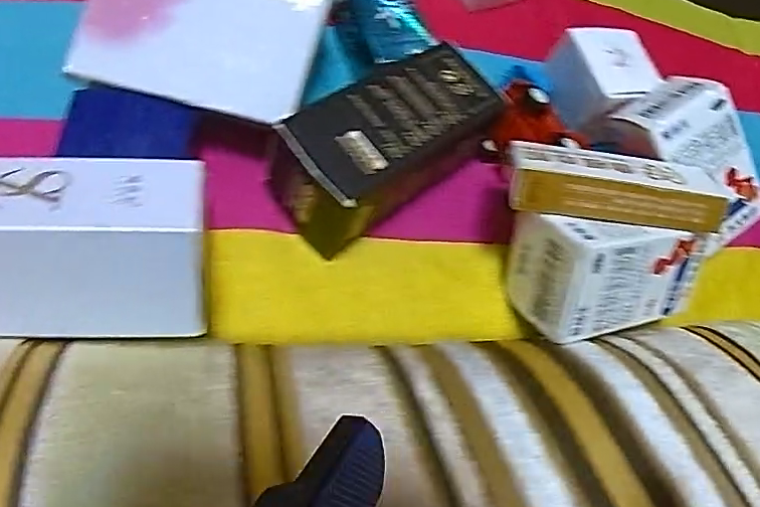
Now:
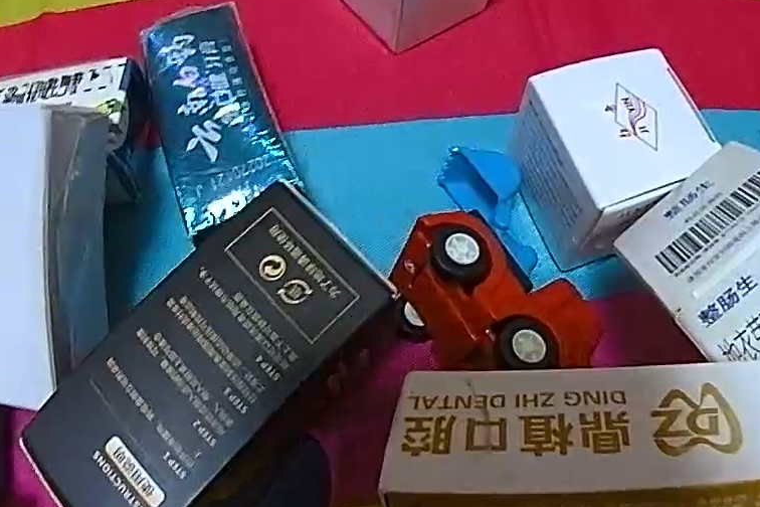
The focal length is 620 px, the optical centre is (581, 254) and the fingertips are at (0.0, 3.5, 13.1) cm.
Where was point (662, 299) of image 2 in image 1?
[643, 126]
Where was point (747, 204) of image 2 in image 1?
[684, 93]
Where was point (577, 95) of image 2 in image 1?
[592, 41]
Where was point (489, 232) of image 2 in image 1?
[546, 98]
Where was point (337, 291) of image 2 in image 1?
[485, 94]
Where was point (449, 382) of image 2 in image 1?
[541, 146]
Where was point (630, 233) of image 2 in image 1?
[619, 110]
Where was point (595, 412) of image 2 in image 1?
[616, 161]
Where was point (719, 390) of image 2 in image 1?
[672, 169]
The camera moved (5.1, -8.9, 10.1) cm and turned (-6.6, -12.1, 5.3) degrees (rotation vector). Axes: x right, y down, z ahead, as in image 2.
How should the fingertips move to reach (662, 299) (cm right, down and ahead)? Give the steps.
Match in image 1: (643, 126)
Lens distortion: small
Without the rotation = (643, 126) rotated by (6.6, 12.1, -5.3) degrees = (768, 30)
Parallax in y = 30 - 299 = -269 px
Pixels from centre = 30 - 254 = -224 px
Depth = (focal length × move down - pixels from centre × move ahead) / parallax = (620 × (-8.9) - (-224) × 10.1) / (-269) = (-5518 - (-2262.4)) / (-269) = -3255.6 / (-269) = 12.1 cm
Right of the camera = (x - centre x) × depth / focal length = (662 - 581) × 12.1 / 620 = 1.6 cm
Down from the camera = (y - centre y) × depth / focal length = (299 - 254) × 12.1 / 620 = 0.9 cm
Offset = (right, down, depth) - fingertips = (1.6, 0.9, 12.1) - (0.0, 3.5, 13.1) = (1.6, -2.6, -1.0) cm
Would the fingertips close on that exact spot? no
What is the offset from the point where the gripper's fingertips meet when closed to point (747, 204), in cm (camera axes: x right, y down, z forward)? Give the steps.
Match in image 1: (684, 93)
Lens distortion: small
Without the rotation = (684, 93) rotated by (6.6, 12.1, -5.3) degrees = (812, -15)
Parallax in y = -15 - 204 = -219 px
Pixels from centre = -15 - 254 = -269 px
Depth = (focal length × move down - pixels from centre × move ahead) / parallax = (620 × (-8.9) - (-269) × 10.1) / (-219) = (-5518 - (-2716.9)) / (-219) = -2801.1 / (-219) = 12.8 cm
Right of the camera = (x - centre x) × depth / focal length = (747 - 581) × 12.8 / 620 = 3.4 cm
Down from the camera = (y - centre y) × depth / focal length = (204 - 254) × 12.8 / 620 = -1.0 cm
Offset = (right, down, depth) - fingertips = (3.4, -1.0, 12.8) - (0.0, 3.5, 13.1) = (3.4, -4.5, -0.3) cm
Would the fingertips close on that exact spot? no
